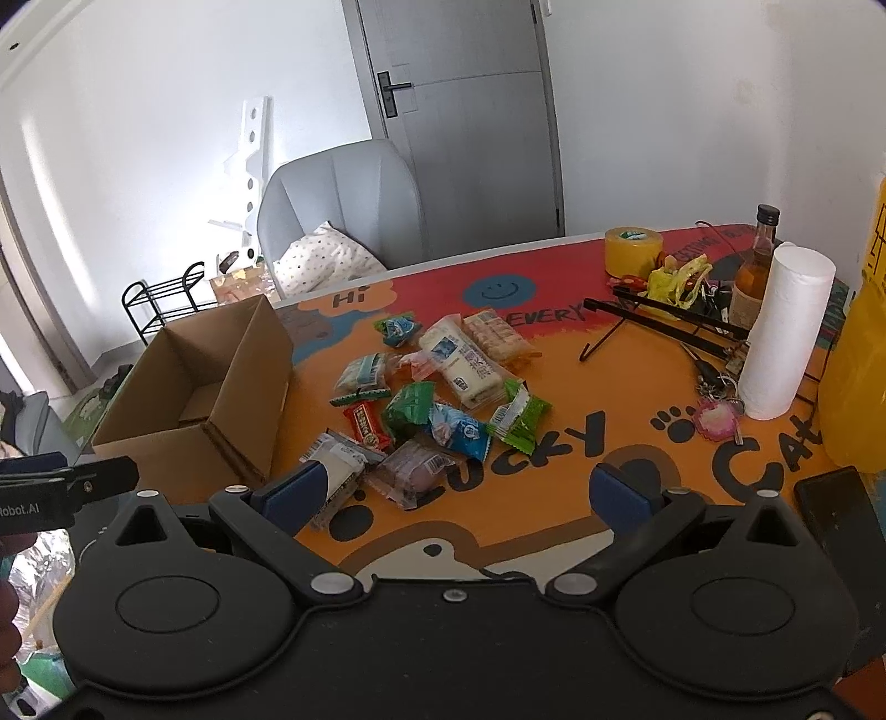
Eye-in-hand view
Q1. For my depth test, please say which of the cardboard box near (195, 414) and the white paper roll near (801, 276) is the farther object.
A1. The cardboard box lies farther out.

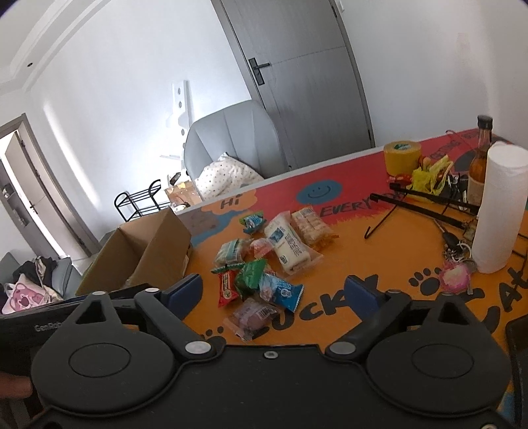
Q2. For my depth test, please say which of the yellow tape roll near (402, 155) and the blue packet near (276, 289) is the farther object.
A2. The yellow tape roll lies farther out.

